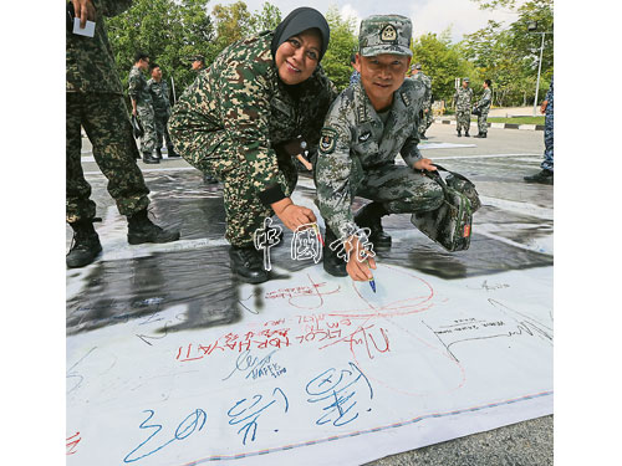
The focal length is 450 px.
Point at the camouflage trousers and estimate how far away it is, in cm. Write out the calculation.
Location: (105, 153)
Endpoints: (93, 93), (121, 214)
Span in the image = √((121 - 93)² + (214 - 93)²) = 124 px
Real span ≈ 55.1 cm
Depth = focal length × real span / span in the image = 450 × 55.1 / 124 = 200.0 cm
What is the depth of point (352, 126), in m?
1.722
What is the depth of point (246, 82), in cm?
159.2
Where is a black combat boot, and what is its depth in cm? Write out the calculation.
Location: (147, 230)
Endpoints: (127, 225), (178, 239)
Span in the image = √((178 - 127)² + (239 - 225)²) = 53 px
Real span ≈ 25.9 cm
Depth = focal length × real span / span in the image = 450 × 25.9 / 53 = 219.9 cm
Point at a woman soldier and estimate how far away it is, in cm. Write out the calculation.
Location: (256, 127)
Endpoints: (232, 269), (294, 10)
Span in the image = √((294 - 232)² + (269 - 10)²) = 266 px
Real span ≈ 102.1 cm
Depth = focal length × real span / span in the image = 450 × 102.1 / 266 = 172.7 cm
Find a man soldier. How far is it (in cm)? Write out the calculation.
Location: (372, 149)
Endpoints: (355, 278), (392, 15)
Span in the image = √((392 - 355)² + (278 - 15)²) = 266 px
Real span ≈ 103.6 cm
Depth = focal length × real span / span in the image = 450 × 103.6 / 266 = 175.3 cm
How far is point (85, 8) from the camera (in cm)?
173.9
